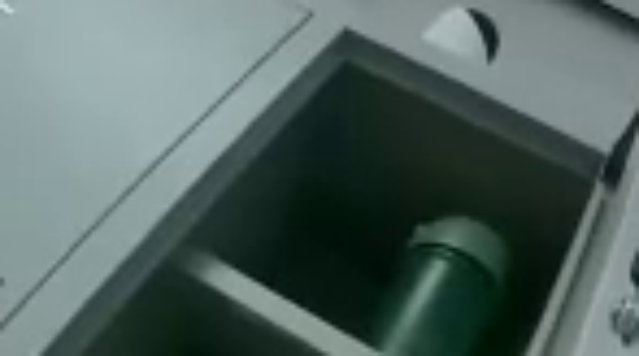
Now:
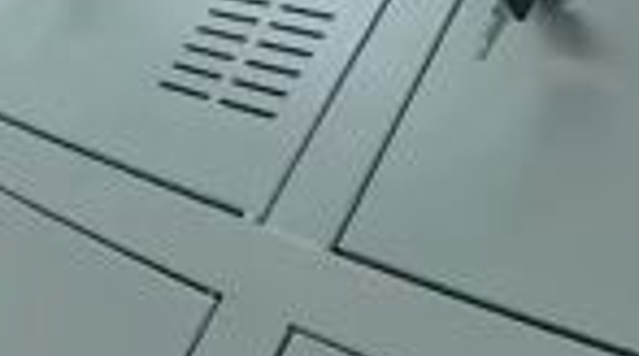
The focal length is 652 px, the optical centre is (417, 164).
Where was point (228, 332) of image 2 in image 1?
out of view
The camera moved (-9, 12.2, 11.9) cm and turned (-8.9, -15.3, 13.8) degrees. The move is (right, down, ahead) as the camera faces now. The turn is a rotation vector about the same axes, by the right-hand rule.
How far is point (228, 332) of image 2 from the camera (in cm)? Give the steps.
Same point in image 1: out of view, so can't triangulate
Depth ~ 22.2 cm
